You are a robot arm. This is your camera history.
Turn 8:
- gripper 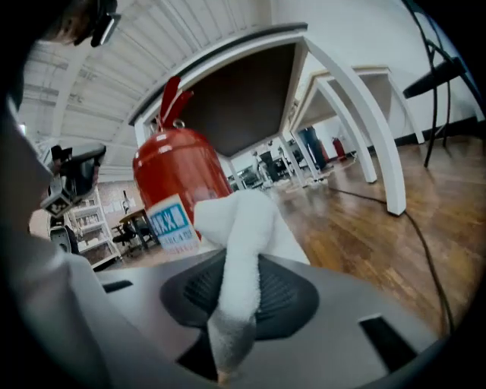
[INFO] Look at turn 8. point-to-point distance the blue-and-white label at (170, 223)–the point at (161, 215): 15 millimetres
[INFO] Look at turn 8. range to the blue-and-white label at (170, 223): 113 millimetres
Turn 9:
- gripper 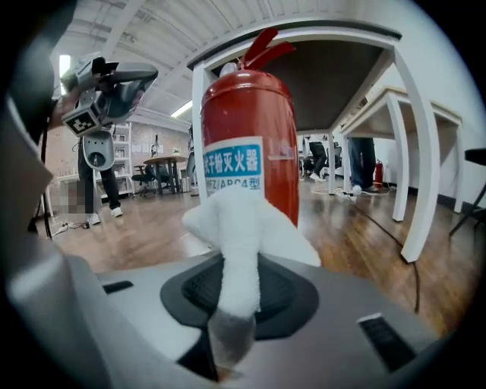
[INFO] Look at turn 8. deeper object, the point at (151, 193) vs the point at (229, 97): the point at (229, 97)
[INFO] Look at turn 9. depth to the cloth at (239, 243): 98 millimetres
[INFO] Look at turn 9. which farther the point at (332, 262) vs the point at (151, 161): the point at (151, 161)
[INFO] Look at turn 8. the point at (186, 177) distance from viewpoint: 120 millimetres
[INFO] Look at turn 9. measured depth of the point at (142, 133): 2937 millimetres
